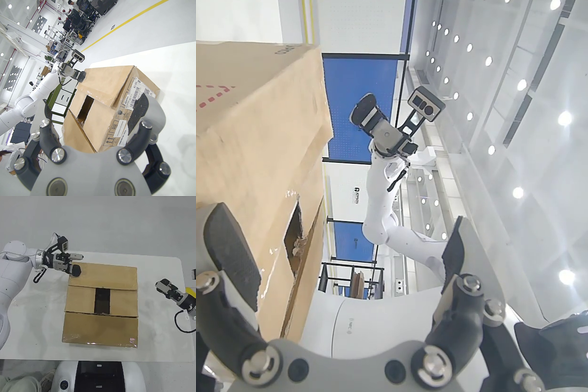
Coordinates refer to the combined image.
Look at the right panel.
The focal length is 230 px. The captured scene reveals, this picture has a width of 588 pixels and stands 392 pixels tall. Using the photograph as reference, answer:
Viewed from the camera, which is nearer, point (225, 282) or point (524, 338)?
point (225, 282)

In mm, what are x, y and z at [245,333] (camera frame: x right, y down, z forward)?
(-43, 41, 57)

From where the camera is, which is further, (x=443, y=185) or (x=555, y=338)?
(x=443, y=185)

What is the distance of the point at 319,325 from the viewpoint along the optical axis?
19.79 inches

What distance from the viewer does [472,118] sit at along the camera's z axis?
6.727m

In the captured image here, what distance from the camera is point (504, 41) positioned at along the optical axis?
5.664 meters

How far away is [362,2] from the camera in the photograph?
2.265 metres

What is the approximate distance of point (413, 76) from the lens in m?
7.139

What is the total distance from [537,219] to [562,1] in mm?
4043

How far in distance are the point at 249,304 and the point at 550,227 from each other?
5.551m

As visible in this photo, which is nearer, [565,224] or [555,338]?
[555,338]

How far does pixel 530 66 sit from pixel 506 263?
13.604ft

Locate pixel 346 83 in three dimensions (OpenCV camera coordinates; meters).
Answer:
(-0.554, -1.377, 2.782)

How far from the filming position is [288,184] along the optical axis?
0.586 feet

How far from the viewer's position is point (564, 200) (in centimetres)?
452.2

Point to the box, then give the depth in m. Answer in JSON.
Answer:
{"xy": [201, 131], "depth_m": 0.082}

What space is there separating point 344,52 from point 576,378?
2.998m

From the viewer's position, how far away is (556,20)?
4.606m
